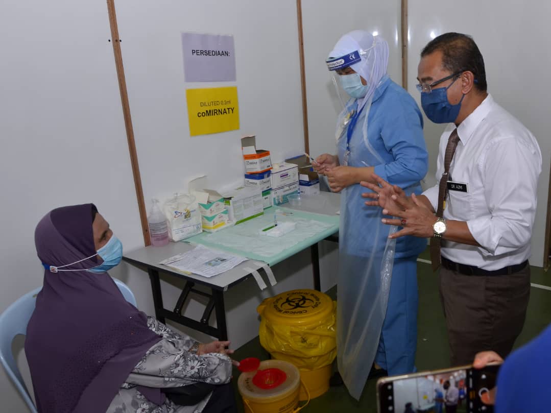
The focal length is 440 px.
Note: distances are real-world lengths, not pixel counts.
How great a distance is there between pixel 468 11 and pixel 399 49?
58cm

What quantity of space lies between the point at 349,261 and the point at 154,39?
4.70ft

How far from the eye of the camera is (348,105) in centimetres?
217

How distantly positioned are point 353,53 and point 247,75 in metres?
0.87

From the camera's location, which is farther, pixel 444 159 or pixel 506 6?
pixel 506 6

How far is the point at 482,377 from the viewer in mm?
796

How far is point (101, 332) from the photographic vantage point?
1.31m

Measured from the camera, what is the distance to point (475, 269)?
1.48m

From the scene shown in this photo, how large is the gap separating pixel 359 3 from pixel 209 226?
2192 millimetres

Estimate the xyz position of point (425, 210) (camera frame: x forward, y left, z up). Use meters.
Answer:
(1.44, -0.49, -0.01)

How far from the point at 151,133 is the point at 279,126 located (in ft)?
3.21

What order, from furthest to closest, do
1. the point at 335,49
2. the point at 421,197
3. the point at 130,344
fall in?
the point at 335,49 > the point at 421,197 > the point at 130,344

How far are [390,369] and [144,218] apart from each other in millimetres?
1441

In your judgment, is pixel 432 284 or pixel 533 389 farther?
pixel 432 284

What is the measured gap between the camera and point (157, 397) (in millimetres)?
1395

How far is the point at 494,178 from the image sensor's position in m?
1.32

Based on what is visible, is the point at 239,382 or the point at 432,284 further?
the point at 432,284

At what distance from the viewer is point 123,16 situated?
2012mm

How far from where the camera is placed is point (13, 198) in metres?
1.74

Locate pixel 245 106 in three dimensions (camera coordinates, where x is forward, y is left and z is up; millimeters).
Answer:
(2643, 180, 598)

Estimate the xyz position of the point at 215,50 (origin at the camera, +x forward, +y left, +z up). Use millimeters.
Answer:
(2416, 329, 850)

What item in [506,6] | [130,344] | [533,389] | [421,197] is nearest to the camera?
[533,389]

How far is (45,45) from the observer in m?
1.78
